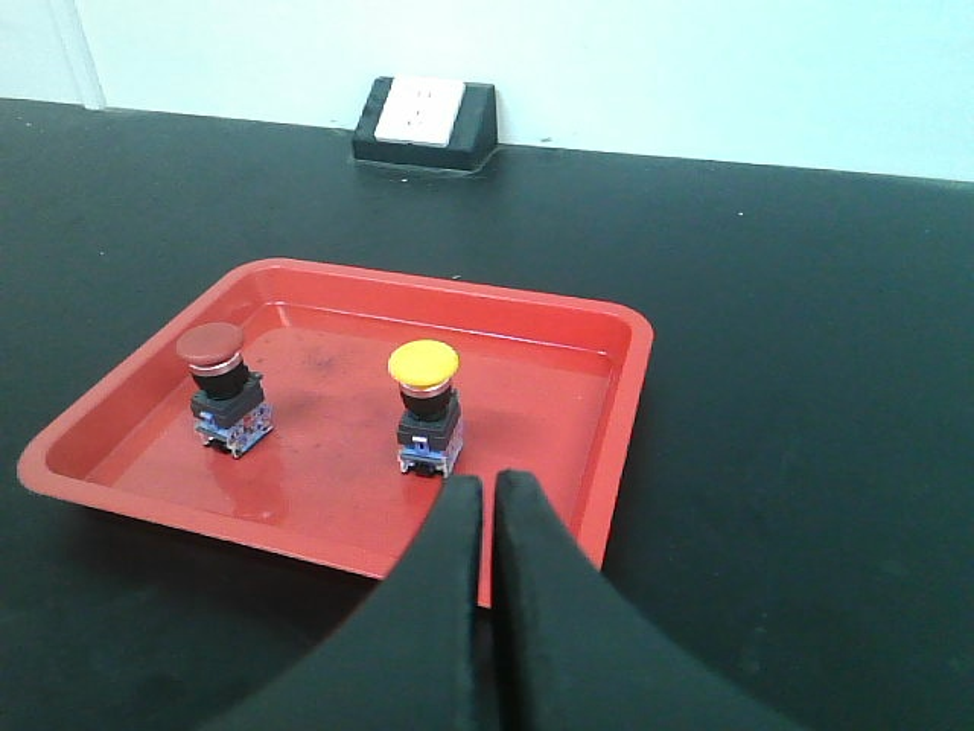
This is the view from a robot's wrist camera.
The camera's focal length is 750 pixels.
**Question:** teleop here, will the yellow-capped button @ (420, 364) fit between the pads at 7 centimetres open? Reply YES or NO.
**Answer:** YES.

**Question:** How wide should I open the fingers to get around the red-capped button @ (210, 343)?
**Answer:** 3.7 centimetres.

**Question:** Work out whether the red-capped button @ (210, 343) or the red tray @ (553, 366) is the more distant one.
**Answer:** The red tray.

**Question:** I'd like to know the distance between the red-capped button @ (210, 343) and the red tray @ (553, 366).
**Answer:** 22.8 centimetres.

